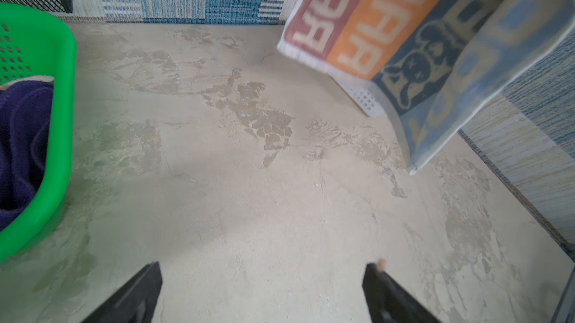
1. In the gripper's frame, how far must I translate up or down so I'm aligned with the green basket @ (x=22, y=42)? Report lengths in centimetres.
Up by 6.4 centimetres.
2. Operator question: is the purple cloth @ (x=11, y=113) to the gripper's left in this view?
Yep.
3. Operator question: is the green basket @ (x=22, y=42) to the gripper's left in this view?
Yep.
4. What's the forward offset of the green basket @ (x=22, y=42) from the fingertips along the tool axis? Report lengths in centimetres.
Roughly 20.8 centimetres.
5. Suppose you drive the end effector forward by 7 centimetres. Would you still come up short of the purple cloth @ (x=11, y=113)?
Yep.
